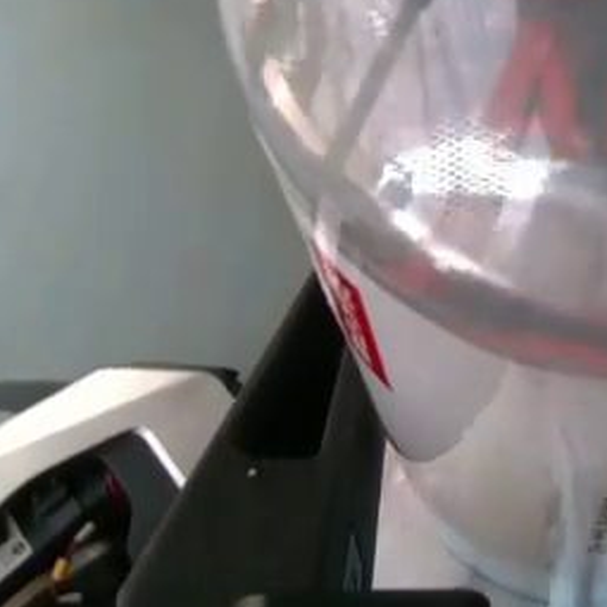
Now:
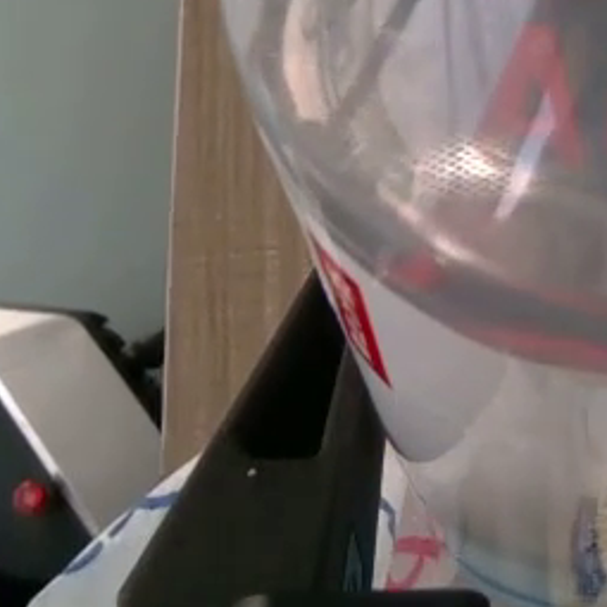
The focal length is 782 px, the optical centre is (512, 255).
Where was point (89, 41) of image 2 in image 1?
[202, 117]
